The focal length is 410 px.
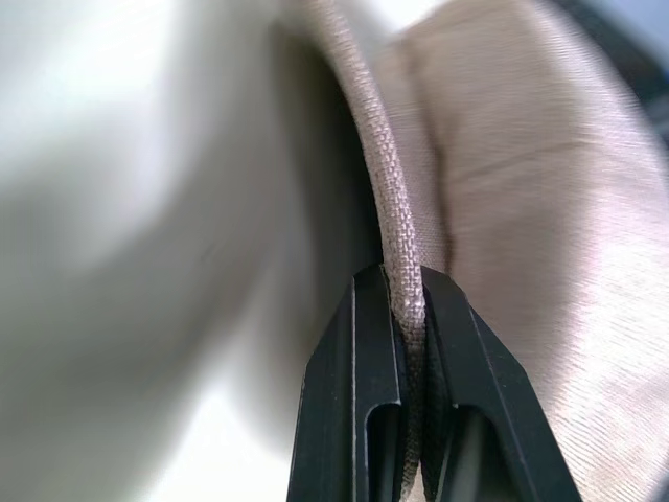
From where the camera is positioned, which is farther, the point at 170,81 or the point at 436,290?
the point at 170,81

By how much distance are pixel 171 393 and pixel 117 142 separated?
6.0 centimetres

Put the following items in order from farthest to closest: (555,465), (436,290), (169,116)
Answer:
(169,116), (436,290), (555,465)

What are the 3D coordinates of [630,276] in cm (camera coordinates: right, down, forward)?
(7.1, 0.6, 9.6)

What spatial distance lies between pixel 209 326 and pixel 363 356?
0.164 ft

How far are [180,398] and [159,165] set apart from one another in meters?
0.056

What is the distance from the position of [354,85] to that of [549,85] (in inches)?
2.54

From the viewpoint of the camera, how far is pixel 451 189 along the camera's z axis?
0.389 ft

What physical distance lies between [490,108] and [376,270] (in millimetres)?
66

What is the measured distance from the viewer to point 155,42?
0.363 feet

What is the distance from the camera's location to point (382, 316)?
0.069m

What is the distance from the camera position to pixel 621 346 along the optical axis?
0.307ft

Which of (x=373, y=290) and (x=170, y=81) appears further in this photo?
(x=170, y=81)

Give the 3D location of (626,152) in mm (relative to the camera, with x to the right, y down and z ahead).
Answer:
(75, -25, 103)

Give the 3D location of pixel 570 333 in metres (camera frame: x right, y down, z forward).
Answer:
(0.055, 0.019, 0.093)

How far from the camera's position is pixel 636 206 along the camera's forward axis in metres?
0.100

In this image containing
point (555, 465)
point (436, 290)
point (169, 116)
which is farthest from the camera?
point (169, 116)

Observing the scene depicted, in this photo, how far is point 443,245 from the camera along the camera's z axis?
0.379ft

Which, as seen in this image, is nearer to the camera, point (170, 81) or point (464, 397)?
point (464, 397)

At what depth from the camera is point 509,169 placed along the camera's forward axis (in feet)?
0.350

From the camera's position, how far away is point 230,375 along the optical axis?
10.1cm

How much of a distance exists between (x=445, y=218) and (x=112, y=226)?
0.086 m

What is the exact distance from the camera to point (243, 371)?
0.339ft
